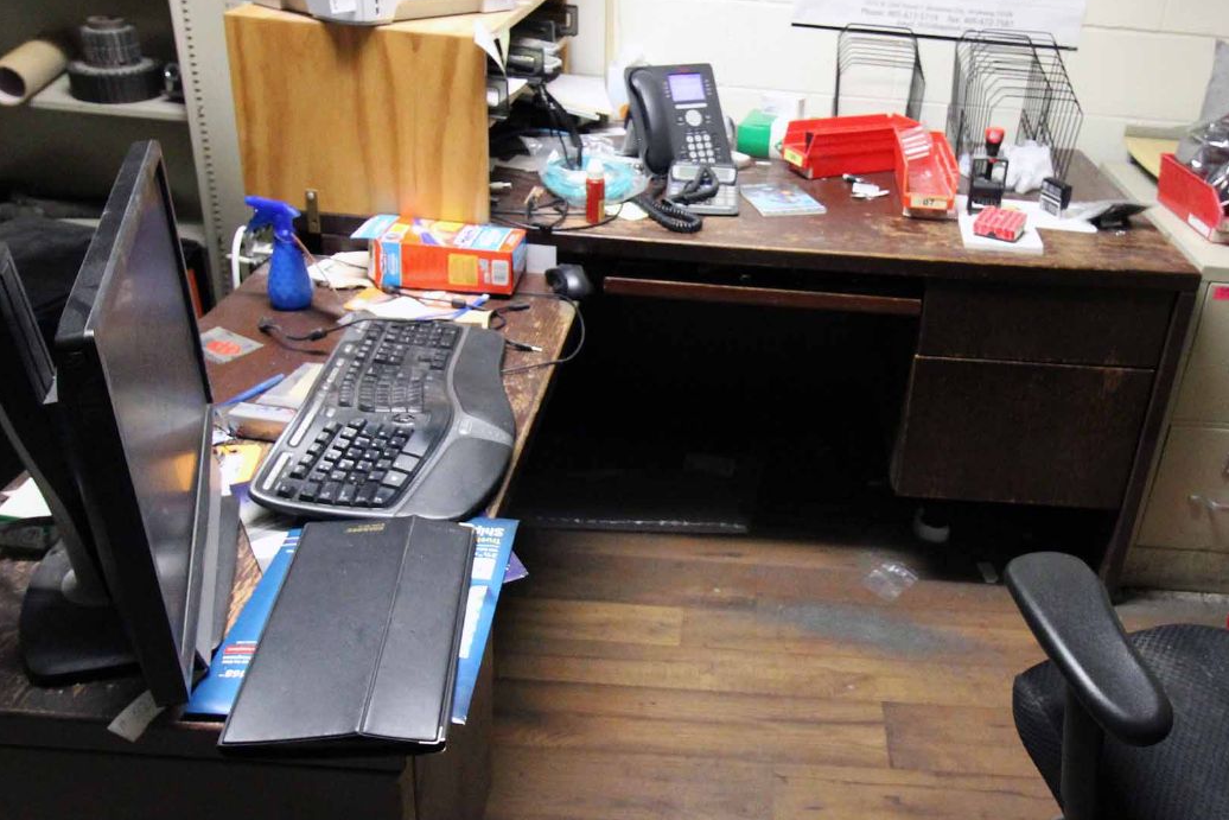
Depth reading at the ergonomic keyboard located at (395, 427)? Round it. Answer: ~1.2 metres
